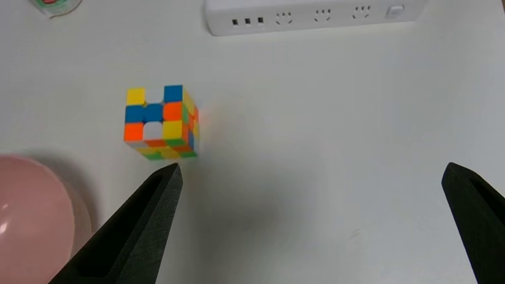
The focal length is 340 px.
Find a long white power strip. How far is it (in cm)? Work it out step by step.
Pixel: (313, 14)
Opposite edges: (204, 17), (418, 17)
Apparent span = 418 - 204 = 214 px
Real span ~ 24.0 cm
Depth = focal length * real span / apparent span = 340 * 24.0 / 214 = 38.1 cm
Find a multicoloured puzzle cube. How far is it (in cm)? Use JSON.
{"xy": [161, 123], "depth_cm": 31.4}
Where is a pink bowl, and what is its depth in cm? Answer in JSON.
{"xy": [1, 241], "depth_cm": 34.1}
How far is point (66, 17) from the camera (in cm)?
41.5
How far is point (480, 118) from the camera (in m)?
0.362
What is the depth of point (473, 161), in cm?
35.2
